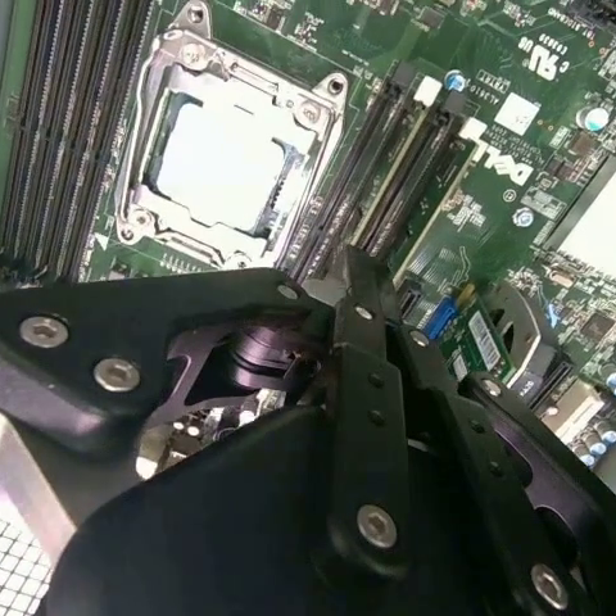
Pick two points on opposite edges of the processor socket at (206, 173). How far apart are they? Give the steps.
Actual size ~ 8.3 cm
Edge pixels: (171, 247), (259, 66)
Apparent size = sqrt((259 - 171)**2 + (247 - 66)**2) = 201 px
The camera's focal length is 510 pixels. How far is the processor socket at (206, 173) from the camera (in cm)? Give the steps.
Distance = focal length * actual size / apparent size = 510 * 8.3 / 201 = 21.1 cm
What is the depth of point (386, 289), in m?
0.150
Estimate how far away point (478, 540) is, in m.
0.074
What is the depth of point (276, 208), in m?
0.210
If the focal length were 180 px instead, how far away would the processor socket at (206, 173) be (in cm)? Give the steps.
Distance = focal length * actual size / apparent size = 180 * 8.3 / 201 = 7.4 cm
